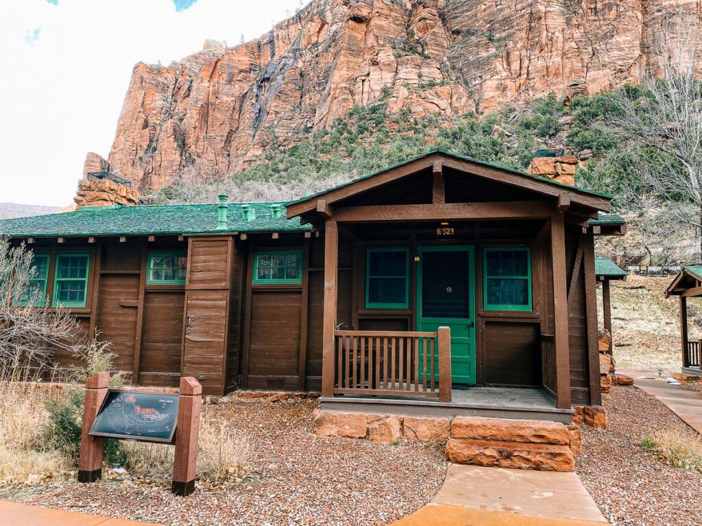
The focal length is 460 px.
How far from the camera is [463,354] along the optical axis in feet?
23.4

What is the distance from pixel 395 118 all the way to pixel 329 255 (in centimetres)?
4078

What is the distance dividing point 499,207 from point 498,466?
9.86 feet

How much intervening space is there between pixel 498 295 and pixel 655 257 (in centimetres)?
2172

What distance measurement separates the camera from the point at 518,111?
145ft

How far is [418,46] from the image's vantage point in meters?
53.0

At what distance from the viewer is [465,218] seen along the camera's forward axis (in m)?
5.81

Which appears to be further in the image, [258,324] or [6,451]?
[258,324]

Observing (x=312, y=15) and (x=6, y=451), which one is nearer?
(x=6, y=451)

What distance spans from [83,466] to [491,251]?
5816 millimetres

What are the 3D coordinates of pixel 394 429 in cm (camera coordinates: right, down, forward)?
(54, 207, 575)

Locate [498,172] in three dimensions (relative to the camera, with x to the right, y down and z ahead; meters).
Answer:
(1.81, -1.11, 5.66)

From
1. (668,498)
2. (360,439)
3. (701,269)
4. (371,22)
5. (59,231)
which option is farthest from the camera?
(371,22)

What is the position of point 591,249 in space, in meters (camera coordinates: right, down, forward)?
(3.47, -0.19, 6.66)

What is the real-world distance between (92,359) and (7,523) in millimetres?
4942

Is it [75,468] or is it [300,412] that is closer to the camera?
[75,468]

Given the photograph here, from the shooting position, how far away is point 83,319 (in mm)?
8664

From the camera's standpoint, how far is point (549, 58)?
49.5 m

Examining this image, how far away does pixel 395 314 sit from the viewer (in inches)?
289

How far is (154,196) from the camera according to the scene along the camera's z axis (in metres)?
45.0

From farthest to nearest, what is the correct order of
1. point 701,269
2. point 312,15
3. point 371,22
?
1. point 312,15
2. point 371,22
3. point 701,269

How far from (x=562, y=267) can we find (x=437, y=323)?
7.27 ft

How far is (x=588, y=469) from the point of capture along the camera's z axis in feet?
16.1
